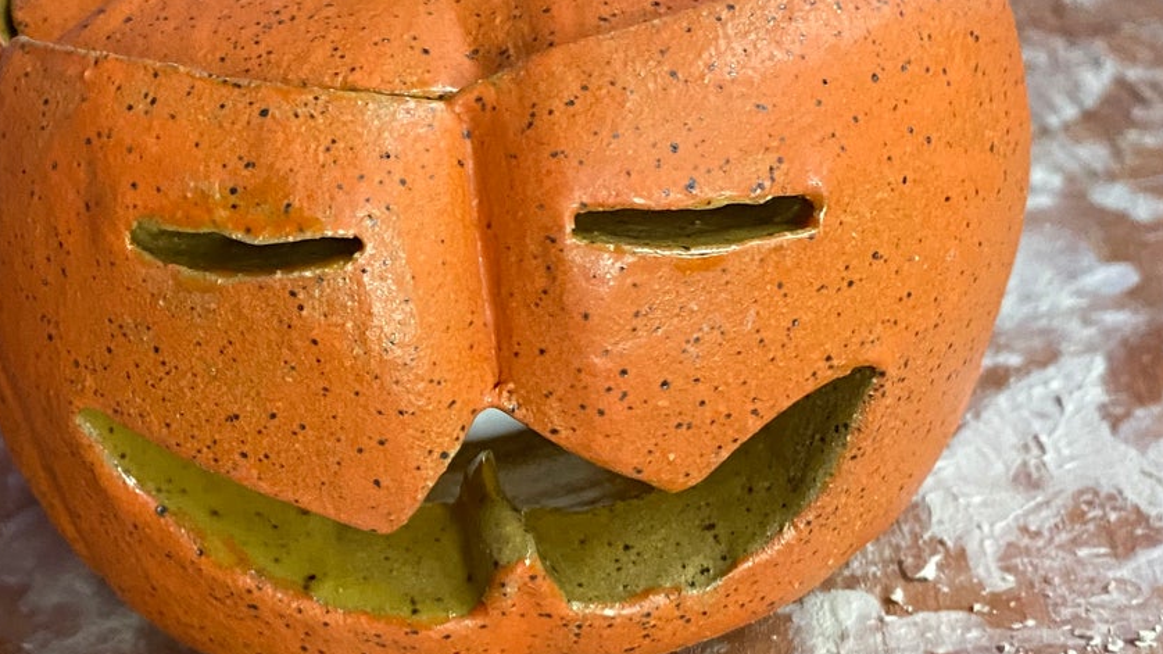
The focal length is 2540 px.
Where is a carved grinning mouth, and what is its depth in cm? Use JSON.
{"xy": [510, 518], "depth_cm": 25.6}
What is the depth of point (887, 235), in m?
0.240
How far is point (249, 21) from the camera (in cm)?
23.8
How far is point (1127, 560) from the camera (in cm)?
27.2
